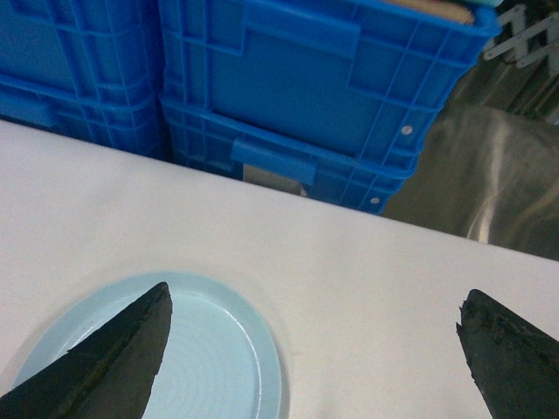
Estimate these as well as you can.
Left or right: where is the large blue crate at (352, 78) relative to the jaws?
Pretty sure it's right.
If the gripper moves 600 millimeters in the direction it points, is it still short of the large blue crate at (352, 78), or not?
no
